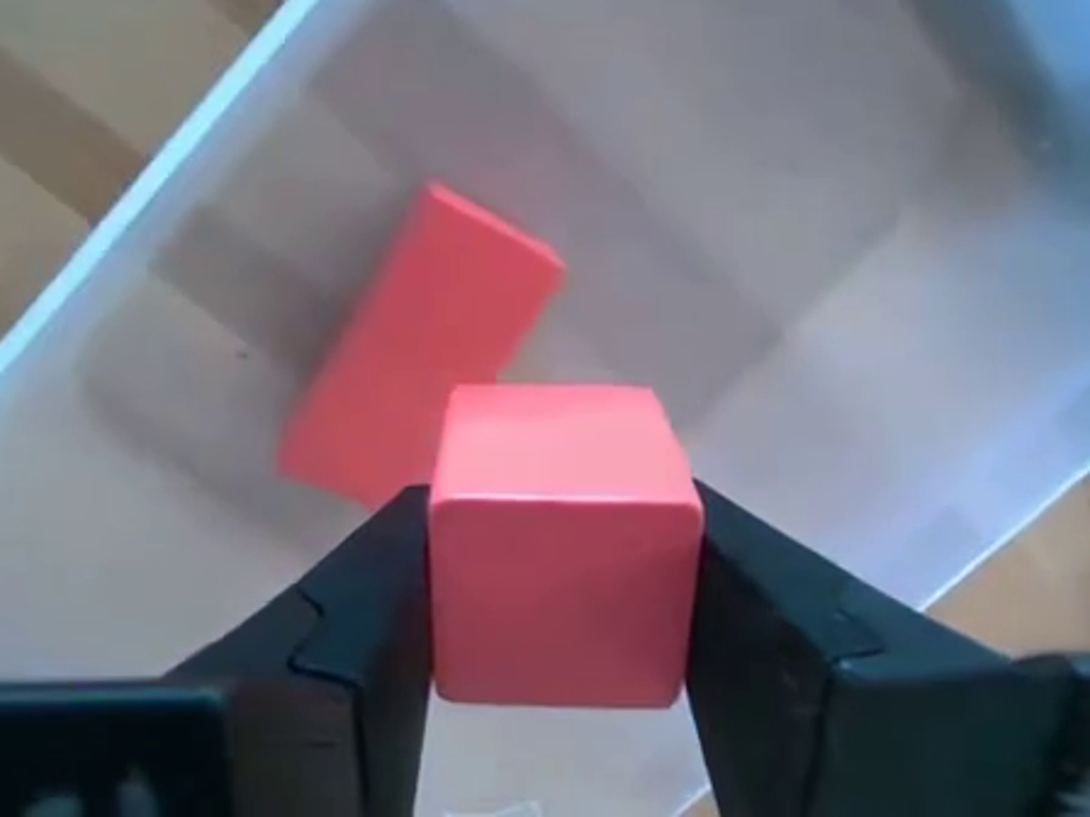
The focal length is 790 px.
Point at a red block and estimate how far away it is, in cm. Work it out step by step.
Pixel: (563, 492)
Edges: (429, 547), (699, 547)
Size in pixels = 699 - 429 = 270 px
Real size ~ 2.9 cm
Distance from the camera = focal length * real size / size in pixels = 790 * 2.9 / 270 = 8.5 cm
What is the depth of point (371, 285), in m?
0.158
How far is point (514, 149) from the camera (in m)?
0.153
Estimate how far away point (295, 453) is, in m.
0.153
